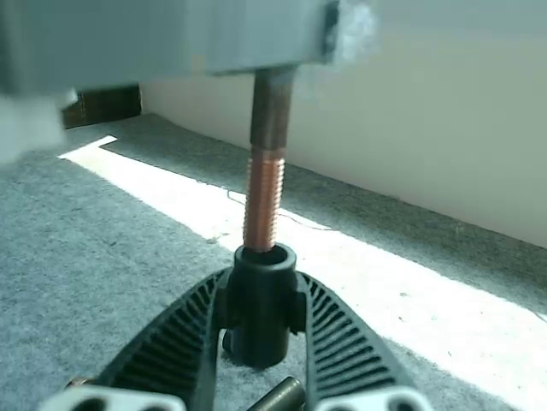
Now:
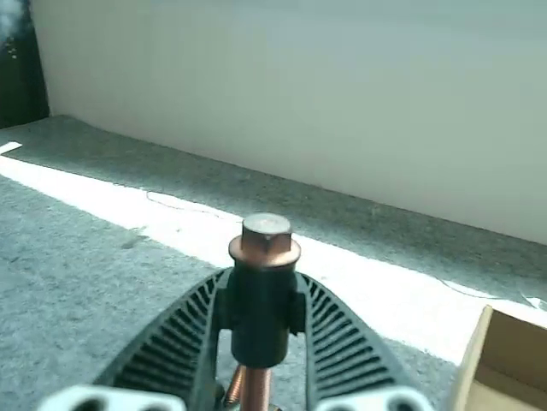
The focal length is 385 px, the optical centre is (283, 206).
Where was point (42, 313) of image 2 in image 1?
[137, 296]
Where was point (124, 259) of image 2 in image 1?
[208, 254]
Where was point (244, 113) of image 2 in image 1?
[326, 120]
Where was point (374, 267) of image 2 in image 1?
[458, 289]
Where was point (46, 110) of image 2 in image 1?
[138, 108]
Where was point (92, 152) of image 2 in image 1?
[179, 150]
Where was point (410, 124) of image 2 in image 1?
[506, 141]
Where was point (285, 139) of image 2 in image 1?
[366, 149]
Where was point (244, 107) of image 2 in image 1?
[327, 114]
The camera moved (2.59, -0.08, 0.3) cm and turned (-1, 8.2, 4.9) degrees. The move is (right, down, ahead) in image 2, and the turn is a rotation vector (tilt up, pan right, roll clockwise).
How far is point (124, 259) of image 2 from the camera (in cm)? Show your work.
Match in image 1: (208, 254)
Lens distortion: small
Without the rotation = (208, 254) rotated by (1, -8.2, -4.9) degrees = (153, 258)
Parallax in x = 153 - 124 = 29 px
Pixels from centre = 153 - 283 = -130 px
Depth = (focal length · move right - pixels from centre · move ahead) / parallax = (385 · 2.59 - (-130) · 0.3) / 29 = (997.15 - (-39)) / 29 = 1036.15 / 29 = 35.7 cm
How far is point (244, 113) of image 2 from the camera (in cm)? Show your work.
Match in image 1: (326, 120)
Lens distortion: small
Without the rotation = (326, 120) rotated by (1, -8.2, -4.9) degrees = (263, 112)
Parallax in x = 263 - 244 = 19 px
Pixels from centre = 263 - 283 = -20 px
Depth = (focal length · move right - pixels from centre · move ahead) / parallax = (385 · 2.59 - (-20) · 0.3) / 19 = (997.15 - (-6)) / 19 = 1003.15 / 19 = 52.8 cm
